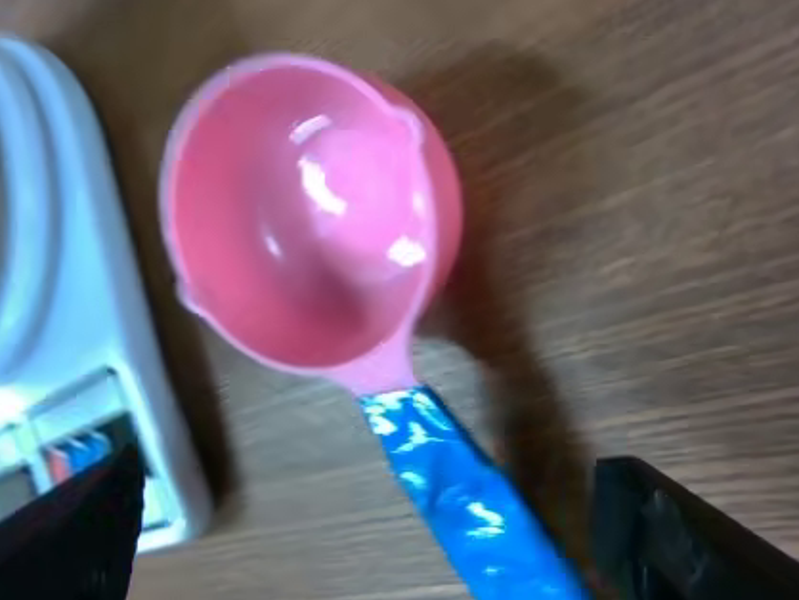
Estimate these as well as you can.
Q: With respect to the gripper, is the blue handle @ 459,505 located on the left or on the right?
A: Right.
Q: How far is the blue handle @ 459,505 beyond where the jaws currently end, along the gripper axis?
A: 2.9cm.
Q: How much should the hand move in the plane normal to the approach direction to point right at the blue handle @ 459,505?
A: 1.8cm to the right, 3.4cm down.
